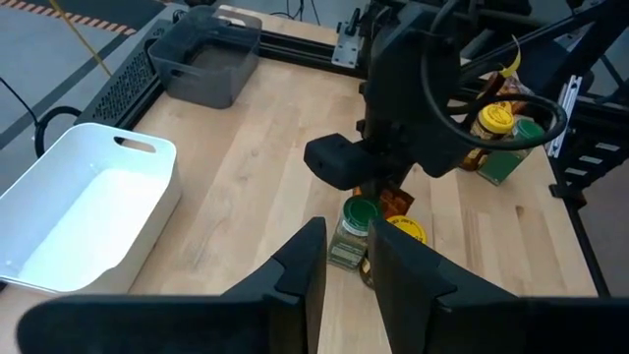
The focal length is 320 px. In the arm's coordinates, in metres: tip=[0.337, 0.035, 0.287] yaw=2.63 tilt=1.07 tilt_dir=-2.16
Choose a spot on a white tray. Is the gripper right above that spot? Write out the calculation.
White tray: at (88, 205)
Where the gripper would land: below the picture
Gap right in the picture ≈ -0.277 m
Gap up in the picture ≈ 0.192 m
Picture right, in the arm's axes = (cos(yaw), sin(yaw)) = (cos(2.63), sin(2.63)) = (-0.872, 0.490)
Picture up, in the arm's axes = (-sin(yaw), cos(yaw)) = (-0.490, -0.872)
Move = gap right * picture right + gap up * picture up = -0.277 * (-0.872, 0.490) + 0.192 * (-0.490, -0.872) = (0.147, -0.303) m
New position = tip + move = (0.337, 0.035) + (0.147, -0.303) = (0.484, -0.268) m
Length of the move = sqrt(0.147^2 + (-0.303)^2) = 0.337 m
Lined up (within 0.02 m)? 0.337 >= 0.02, so no
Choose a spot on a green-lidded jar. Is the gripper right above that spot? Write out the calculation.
Green-lidded jar: at (361, 207)
Where the gripper would land: below the picture
Gap right in the picture ≈ 0.061 m
Gap up in the picture ≈ 0.145 m
Picture right, in the arm's axes = (cos(yaw), sin(yaw)) = (cos(2.63), sin(2.63)) = (-0.872, 0.490)
Picture up, in the arm's axes = (-sin(yaw), cos(yaw)) = (-0.490, -0.872)
Move = gap right * picture right + gap up * picture up = 0.061 * (-0.872, 0.490) + 0.145 * (-0.490, -0.872) = (-0.124, -0.097) m
New position = tip + move = (0.337, 0.035) + (-0.124, -0.097) = (0.213, -0.062) m
Length of the move = sqrt((-0.124)^2 + (-0.097)^2) = 0.157 m
Lined up (within 0.02 m)? 0.157 >= 0.02, so no
